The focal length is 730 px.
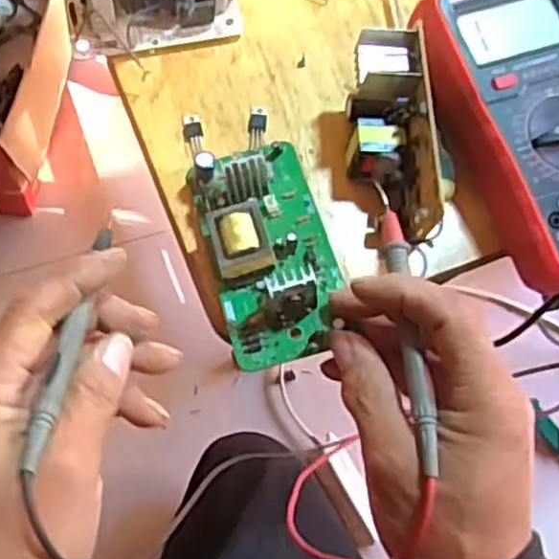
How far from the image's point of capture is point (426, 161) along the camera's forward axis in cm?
37.7

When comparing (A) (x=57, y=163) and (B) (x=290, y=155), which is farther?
(A) (x=57, y=163)

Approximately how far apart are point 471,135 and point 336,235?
9.3 cm

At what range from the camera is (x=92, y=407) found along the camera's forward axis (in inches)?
11.62

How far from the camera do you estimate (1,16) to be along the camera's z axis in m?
1.012

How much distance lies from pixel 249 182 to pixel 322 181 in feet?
0.171

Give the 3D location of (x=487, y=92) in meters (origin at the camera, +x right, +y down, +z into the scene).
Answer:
(0.113, -0.103, 0.401)

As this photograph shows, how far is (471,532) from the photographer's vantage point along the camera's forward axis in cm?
31.3

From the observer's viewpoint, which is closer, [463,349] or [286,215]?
[463,349]

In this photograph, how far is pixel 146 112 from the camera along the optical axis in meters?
0.432

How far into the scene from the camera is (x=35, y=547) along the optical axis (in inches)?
10.42

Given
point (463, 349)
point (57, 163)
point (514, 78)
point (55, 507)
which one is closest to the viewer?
point (55, 507)

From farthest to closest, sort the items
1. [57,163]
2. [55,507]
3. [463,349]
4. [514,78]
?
[57,163] > [514,78] > [463,349] > [55,507]

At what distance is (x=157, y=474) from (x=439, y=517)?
65.3 cm

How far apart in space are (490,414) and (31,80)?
721mm

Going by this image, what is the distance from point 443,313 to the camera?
1.046ft

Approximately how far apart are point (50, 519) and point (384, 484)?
139 millimetres

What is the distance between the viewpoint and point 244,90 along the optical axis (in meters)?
0.442

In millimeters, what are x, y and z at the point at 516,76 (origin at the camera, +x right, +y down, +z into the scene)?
(128, -112, 401)

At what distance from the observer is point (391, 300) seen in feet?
1.093

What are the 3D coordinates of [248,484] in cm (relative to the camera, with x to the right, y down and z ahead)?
(-2.9, 17.5, 64.6)

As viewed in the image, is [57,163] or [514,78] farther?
[57,163]

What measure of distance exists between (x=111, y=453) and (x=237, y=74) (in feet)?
1.973
